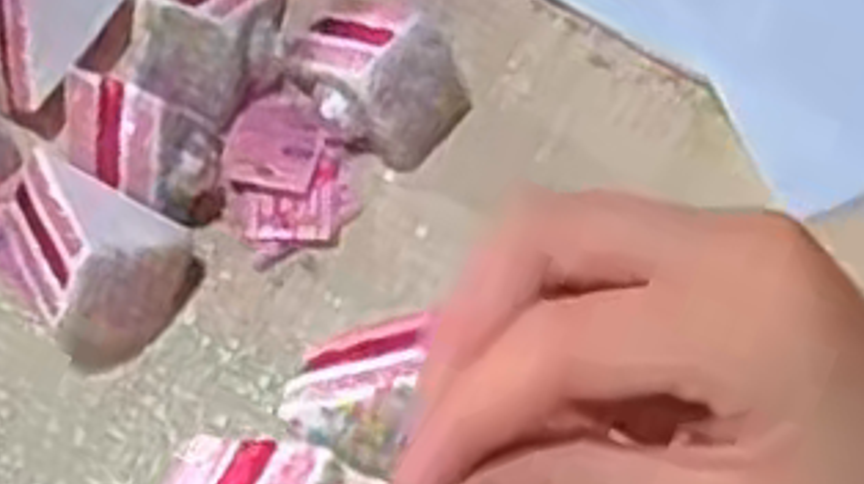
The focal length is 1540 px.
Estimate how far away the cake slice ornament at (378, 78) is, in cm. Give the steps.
Edge pixels: (325, 10), (443, 142)
Real span ≈ 8.4 cm
Span in the image = √((443 - 325)² + (142 - 10)²) = 177 px
Distance = focal length × real span / span in the image = 1540 × 8.4 / 177 = 73.1 cm
